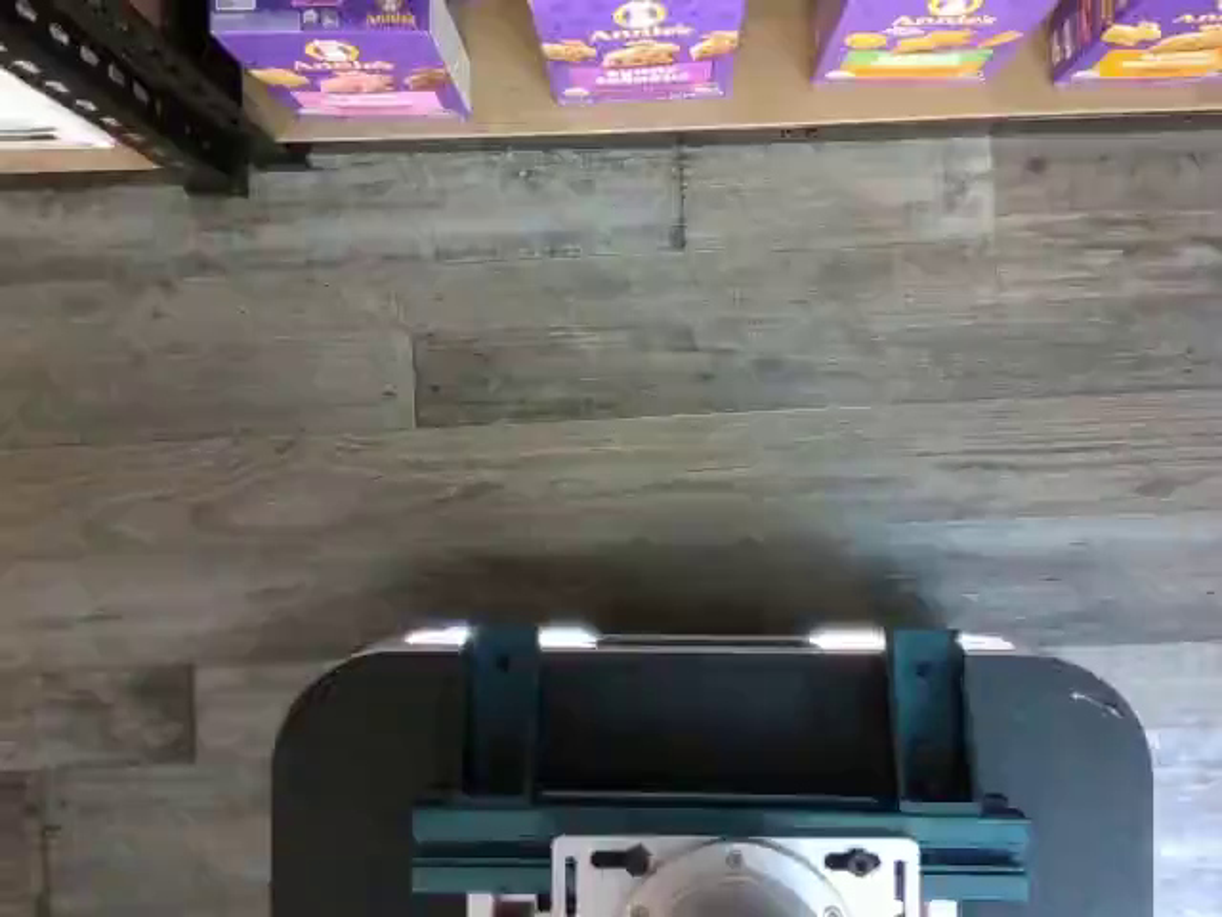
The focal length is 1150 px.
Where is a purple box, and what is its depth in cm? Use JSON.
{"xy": [333, 58], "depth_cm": 77.1}
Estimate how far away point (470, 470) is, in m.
0.994
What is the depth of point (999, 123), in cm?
98.5
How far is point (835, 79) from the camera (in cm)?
90.3
